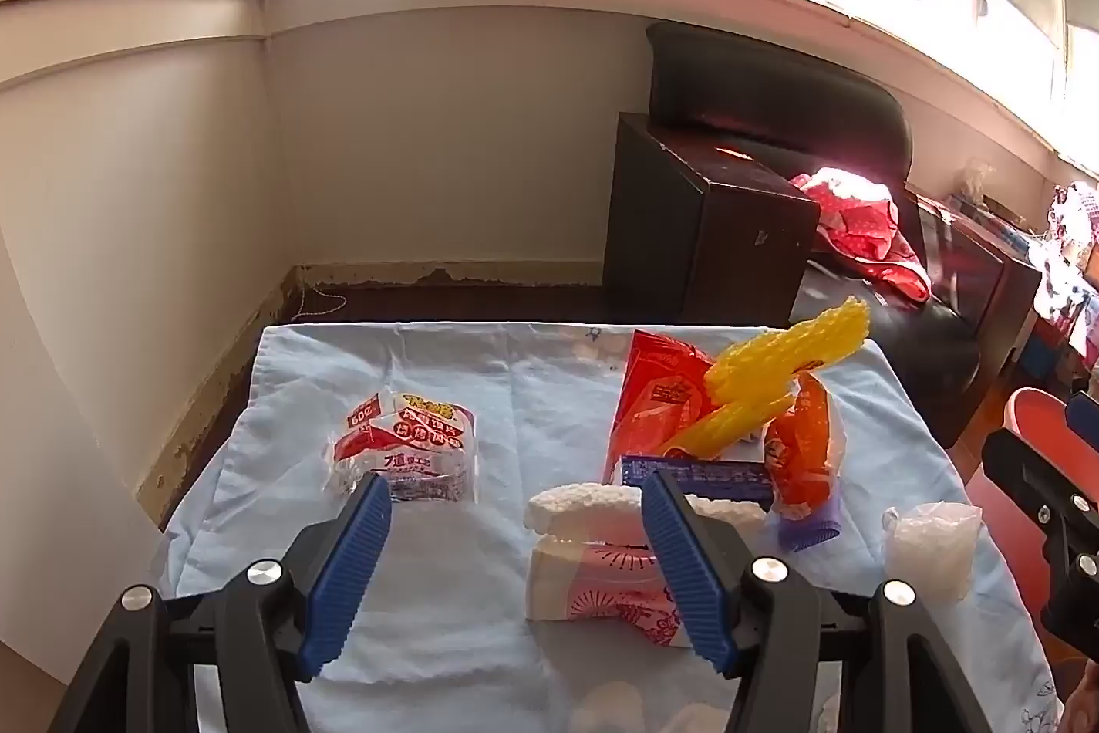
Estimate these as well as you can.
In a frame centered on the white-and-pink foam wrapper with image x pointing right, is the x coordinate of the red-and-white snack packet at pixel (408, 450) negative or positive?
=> negative
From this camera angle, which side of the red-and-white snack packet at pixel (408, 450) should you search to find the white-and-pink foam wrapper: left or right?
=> right
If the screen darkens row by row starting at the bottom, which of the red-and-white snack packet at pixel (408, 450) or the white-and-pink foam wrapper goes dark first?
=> the white-and-pink foam wrapper
